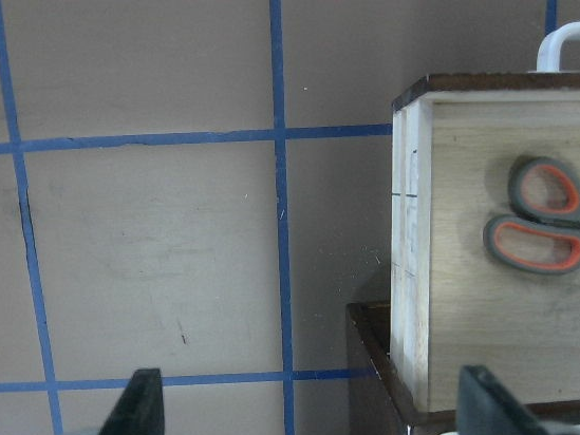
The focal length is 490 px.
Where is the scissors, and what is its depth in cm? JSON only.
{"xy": [563, 221], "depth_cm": 33.3}
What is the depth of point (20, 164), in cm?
44.9
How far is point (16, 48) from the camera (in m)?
0.43
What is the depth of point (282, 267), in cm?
47.0
